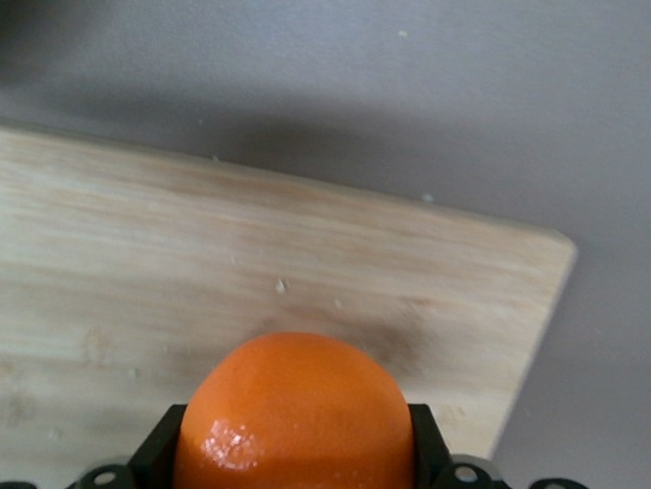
[request] What's the camera depth reading for the surface at (152, 141)?
A: 27 cm
B: 17 cm
[reply] B
[request] How far away does the surface at (132, 198) sit from the point where this was shot?
A: 10 cm
B: 17 cm
[reply] B
[request] From this vantage point, how far off is the surface at (43, 358)?
A: 19 cm
B: 30 cm
[reply] A
